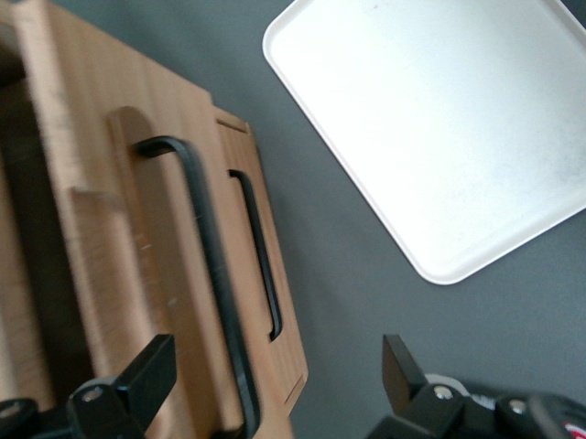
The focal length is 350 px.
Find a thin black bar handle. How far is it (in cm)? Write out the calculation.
Position in the image: (239, 174)
Endpoints: (238, 170), (279, 334)
Span in the image = √((279 - 238)² + (334 - 170)²) = 169 px
Real span ≈ 16.8 cm
Distance from the camera = focal length · real span / span in the image = 350 · 16.8 / 169 = 34.8 cm
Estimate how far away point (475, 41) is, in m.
0.38
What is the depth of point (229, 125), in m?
0.39
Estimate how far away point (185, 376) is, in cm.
19.6
